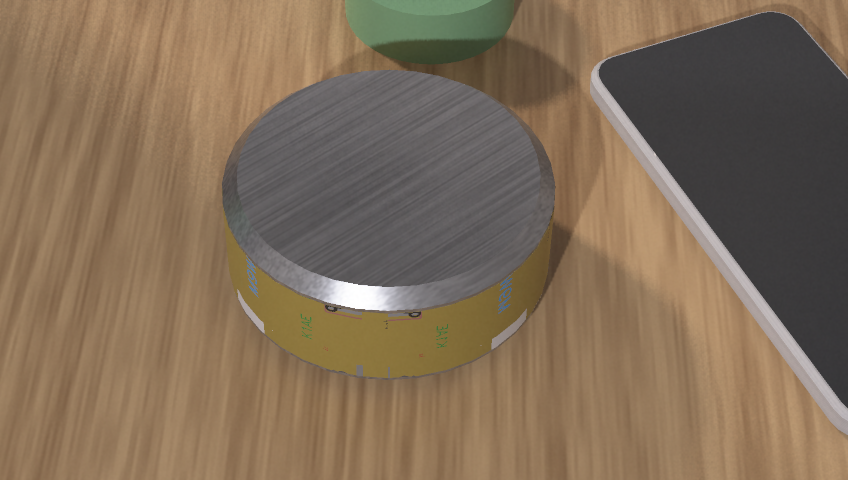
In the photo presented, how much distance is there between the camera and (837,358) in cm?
44.0

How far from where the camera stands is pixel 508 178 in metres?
0.44

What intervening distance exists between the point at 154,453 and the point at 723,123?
0.19m

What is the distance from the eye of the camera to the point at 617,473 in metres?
0.42

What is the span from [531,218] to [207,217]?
0.10m

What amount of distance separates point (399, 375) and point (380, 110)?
0.234 ft

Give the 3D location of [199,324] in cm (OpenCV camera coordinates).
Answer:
(-5.8, 2.2, 45.5)

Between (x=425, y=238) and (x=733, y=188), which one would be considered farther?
(x=733, y=188)

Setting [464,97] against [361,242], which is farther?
[464,97]

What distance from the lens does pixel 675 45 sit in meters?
0.52

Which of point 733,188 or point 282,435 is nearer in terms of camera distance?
point 282,435

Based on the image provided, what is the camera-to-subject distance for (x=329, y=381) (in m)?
0.44

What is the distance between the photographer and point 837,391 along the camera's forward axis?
0.43m

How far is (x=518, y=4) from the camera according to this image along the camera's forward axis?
543 mm

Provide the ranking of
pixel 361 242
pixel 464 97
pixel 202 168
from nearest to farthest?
pixel 361 242 → pixel 464 97 → pixel 202 168

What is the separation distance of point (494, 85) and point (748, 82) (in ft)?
0.24

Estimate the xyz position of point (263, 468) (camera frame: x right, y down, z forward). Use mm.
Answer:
(-39, 55, 424)

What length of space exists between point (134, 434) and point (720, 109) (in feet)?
0.63

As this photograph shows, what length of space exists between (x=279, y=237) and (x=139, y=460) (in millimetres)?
64

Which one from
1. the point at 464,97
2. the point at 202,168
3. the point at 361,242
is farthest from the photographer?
the point at 202,168

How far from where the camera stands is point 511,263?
427 mm

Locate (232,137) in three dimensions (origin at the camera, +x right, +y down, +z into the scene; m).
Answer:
(-0.055, -0.029, 0.501)

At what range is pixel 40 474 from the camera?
0.42 metres
